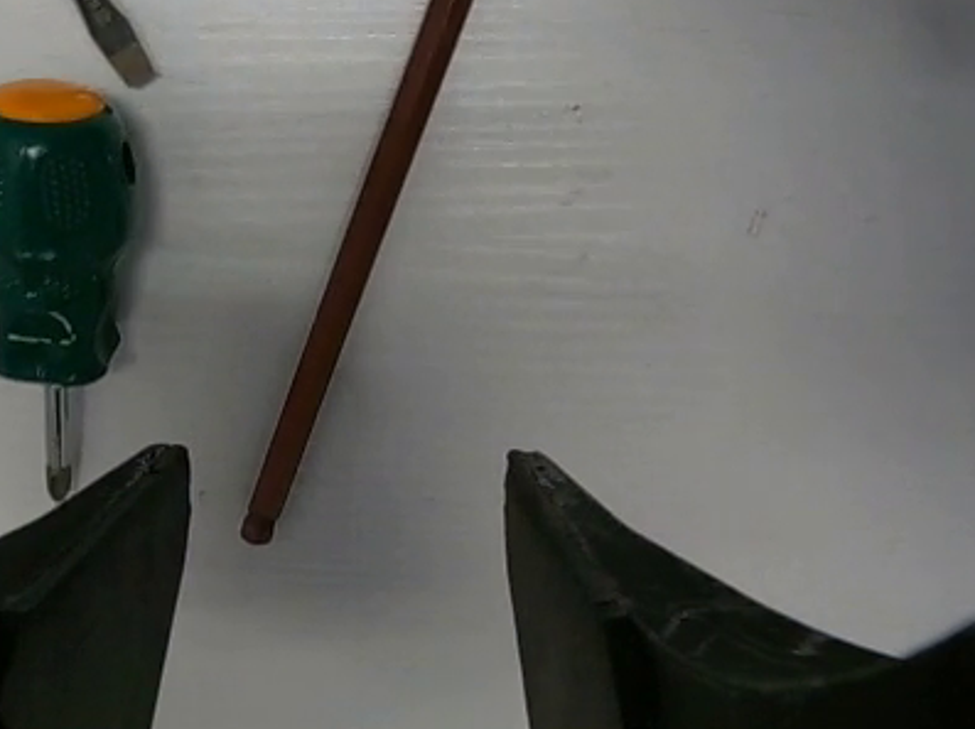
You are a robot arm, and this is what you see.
Question: If a box is put right beside the loose hex key at column 386, row 182 on its left-hand side in the picture, is it horizontally closer to the stubby screwdriver at column 45, row 244 than the loose hex key at column 386, row 182 is?
Answer: yes

Question: Moving the center of a region of interest from the loose hex key at column 386, row 182 over to the stubby screwdriver at column 45, row 244, is the horizontal move to the right or left?
Answer: left

